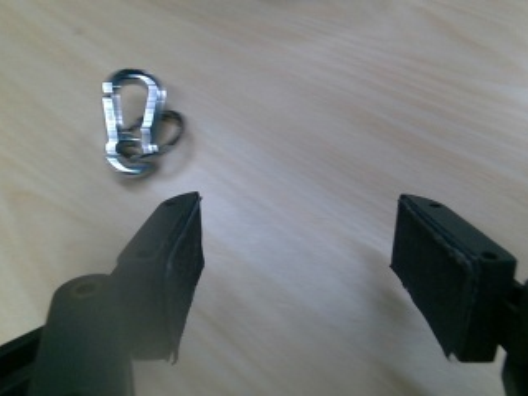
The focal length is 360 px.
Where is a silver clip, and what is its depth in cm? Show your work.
Location: (132, 147)
Opposite edges: (105, 124), (181, 119)
Size in pixels = sqrt((181 - 105)^2 + (124 - 119)^2) = 76 px
Real size ≈ 3.2 cm
Distance = focal length * real size / size in pixels = 360 * 3.2 / 76 = 15.2 cm
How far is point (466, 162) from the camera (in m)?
0.137
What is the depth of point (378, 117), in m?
0.150
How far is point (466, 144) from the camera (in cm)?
14.0
